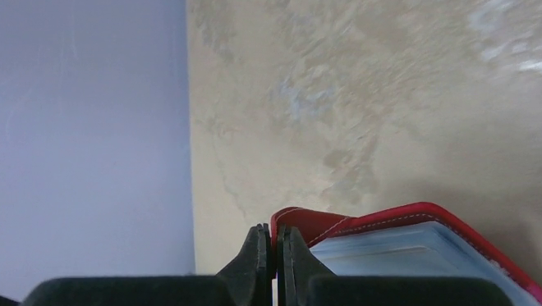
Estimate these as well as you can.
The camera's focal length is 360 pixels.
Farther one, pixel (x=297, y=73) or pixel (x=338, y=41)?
pixel (x=297, y=73)
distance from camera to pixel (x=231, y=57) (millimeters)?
332
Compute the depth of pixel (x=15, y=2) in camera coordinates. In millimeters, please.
357
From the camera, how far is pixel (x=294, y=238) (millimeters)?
120
